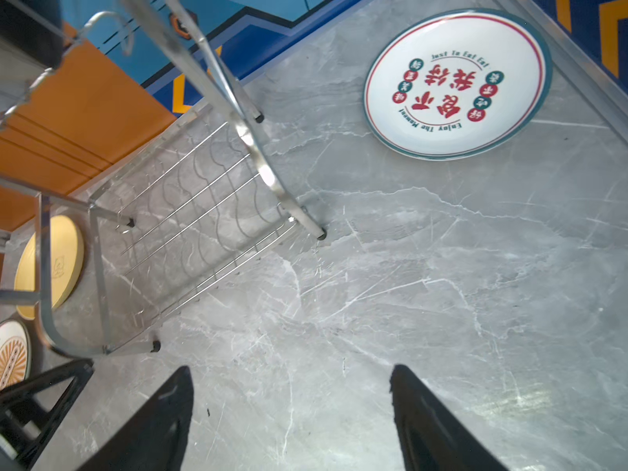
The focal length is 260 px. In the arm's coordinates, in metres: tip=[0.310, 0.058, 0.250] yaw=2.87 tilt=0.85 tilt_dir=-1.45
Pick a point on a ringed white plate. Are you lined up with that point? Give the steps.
Ringed white plate: at (459, 81)
Spot straight below the gripper: (371, 335)
Offset right in the image ≈ 0.135 m
Offset up in the image ≈ 0.287 m
Image right, in the arm's axes = (cos(yaw), sin(yaw)) = (cos(2.87), sin(2.87)) = (-0.963, 0.268)
Image up, in the arm's axes = (-sin(yaw), cos(yaw)) = (-0.268, -0.963)
Move = offset right × image right + offset up × image up = 0.135 × (-0.963, 0.268) + 0.287 × (-0.268, -0.963) = (-0.207, -0.240) m
New position = tip + move = (0.310, 0.058) + (-0.207, -0.240) = (0.103, -0.182) m
Distance to move = √((-0.207)² + (-0.240)²) = 0.317 m
Lined up (within 0.02 m)? 0.317 ≥ 0.02, so no
